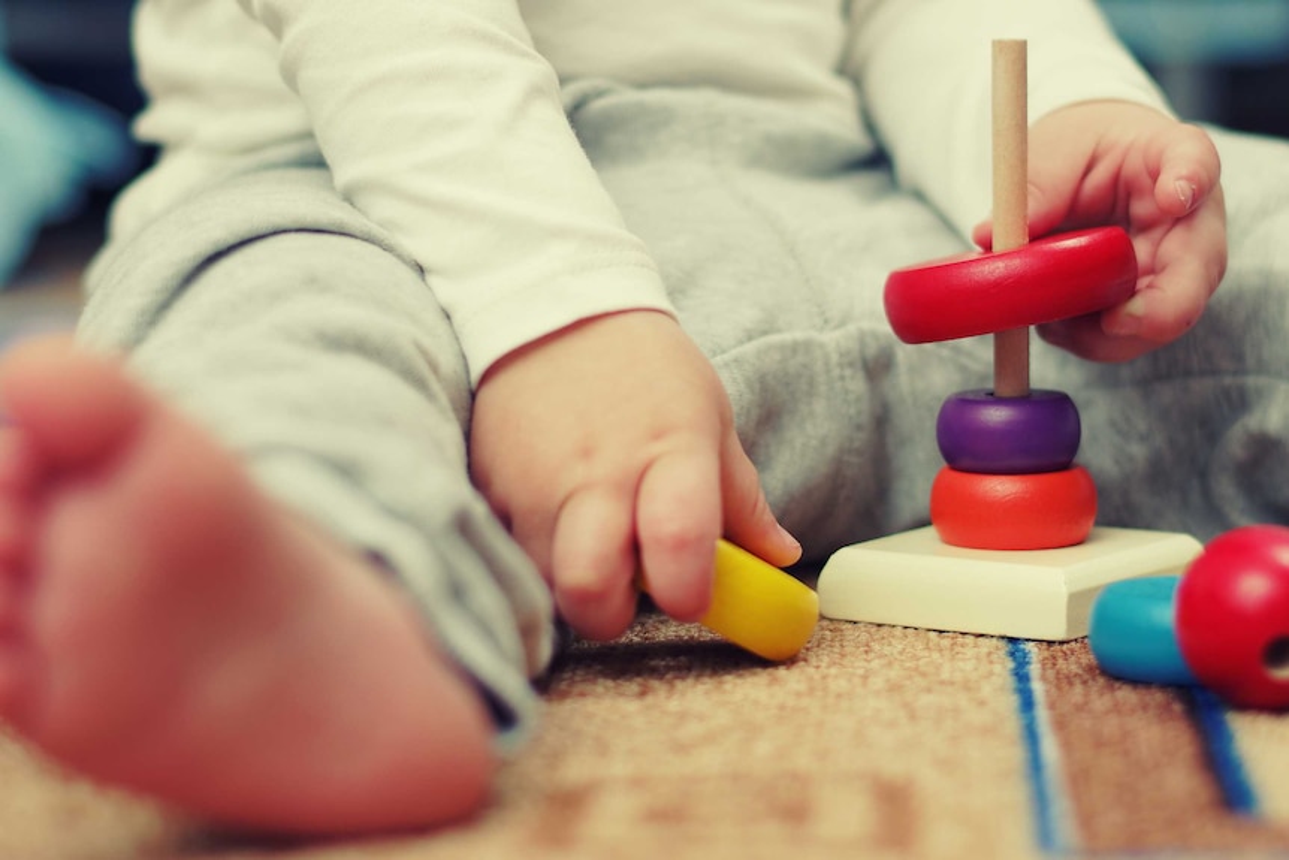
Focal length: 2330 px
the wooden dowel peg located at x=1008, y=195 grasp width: 0.8 cm
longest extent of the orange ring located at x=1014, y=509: 4.1 cm
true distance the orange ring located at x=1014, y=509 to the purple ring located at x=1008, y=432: 1.9 cm
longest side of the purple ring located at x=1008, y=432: 3.6 cm
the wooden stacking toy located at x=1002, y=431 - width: 7.1 cm
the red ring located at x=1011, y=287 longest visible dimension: 6.0 cm
